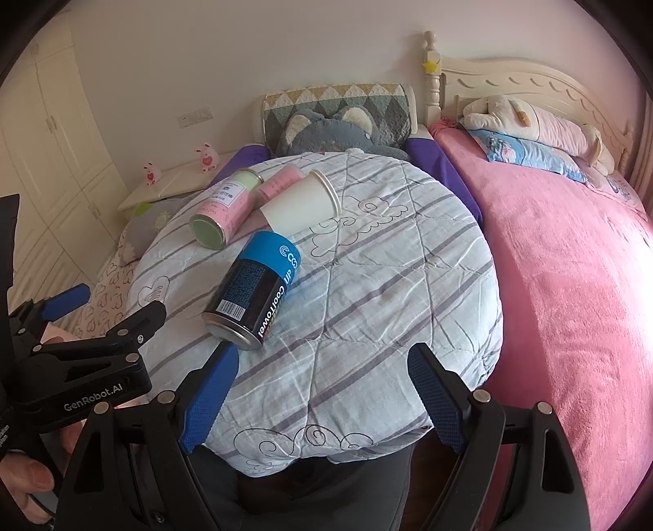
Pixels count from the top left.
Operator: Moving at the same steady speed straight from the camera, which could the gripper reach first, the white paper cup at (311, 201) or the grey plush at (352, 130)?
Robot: The white paper cup.
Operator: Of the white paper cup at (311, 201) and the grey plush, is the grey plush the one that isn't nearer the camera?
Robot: Yes.
